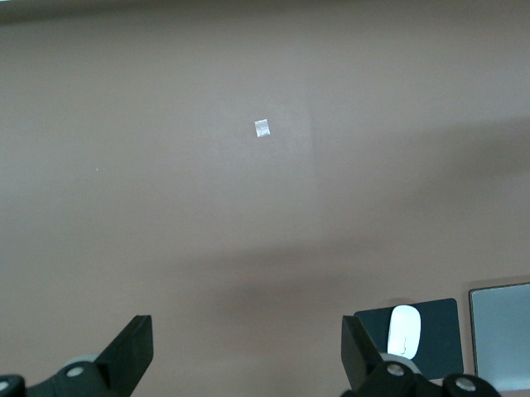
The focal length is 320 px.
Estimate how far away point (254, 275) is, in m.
0.629
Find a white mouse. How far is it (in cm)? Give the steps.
Location: (406, 320)
Opposite edges: (401, 356), (408, 305)
Apparent span = sqrt((408 - 401)**2 + (356 - 305)**2) = 51 px
Actual span ~ 10.4 cm
Depth = focal length * actual span / apparent span = 320 * 10.4 / 51 = 65.3 cm
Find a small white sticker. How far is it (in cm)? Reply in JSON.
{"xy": [262, 126], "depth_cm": 60.7}
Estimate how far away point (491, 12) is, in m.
0.587
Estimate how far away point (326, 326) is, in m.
0.636
